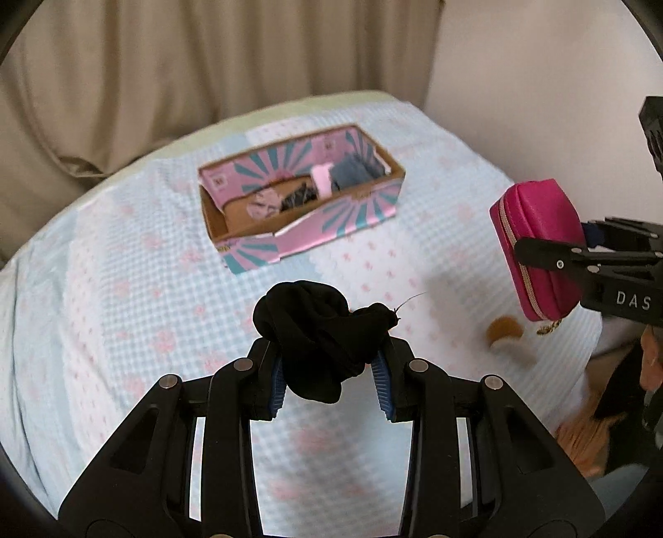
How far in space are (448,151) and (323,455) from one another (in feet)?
2.330

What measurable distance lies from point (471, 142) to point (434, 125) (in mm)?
229

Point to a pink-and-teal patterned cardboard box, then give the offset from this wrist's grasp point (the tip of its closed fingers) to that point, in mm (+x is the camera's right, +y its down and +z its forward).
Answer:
[302, 238], offset (-45, -60, 273)

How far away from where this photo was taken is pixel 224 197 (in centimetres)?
45.3

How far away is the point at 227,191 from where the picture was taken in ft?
1.471

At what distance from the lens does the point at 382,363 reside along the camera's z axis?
8.9 centimetres

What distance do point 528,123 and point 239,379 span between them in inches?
34.72

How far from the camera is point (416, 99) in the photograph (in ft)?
2.815

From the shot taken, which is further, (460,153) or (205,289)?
(460,153)

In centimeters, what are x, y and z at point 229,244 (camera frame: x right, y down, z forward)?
(-14.0, -1.4, 33.1)

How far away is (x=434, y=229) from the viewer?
0.459m

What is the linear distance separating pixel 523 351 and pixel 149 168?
915 mm

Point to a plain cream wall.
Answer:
[538, 83]

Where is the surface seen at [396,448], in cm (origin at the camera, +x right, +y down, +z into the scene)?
(8.8, 26.1, 26.3)

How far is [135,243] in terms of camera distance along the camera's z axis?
0.423 m

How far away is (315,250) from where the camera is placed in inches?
17.00

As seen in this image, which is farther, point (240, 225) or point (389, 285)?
point (240, 225)

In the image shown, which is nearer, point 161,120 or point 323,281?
point 323,281

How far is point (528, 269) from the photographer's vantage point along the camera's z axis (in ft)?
0.453
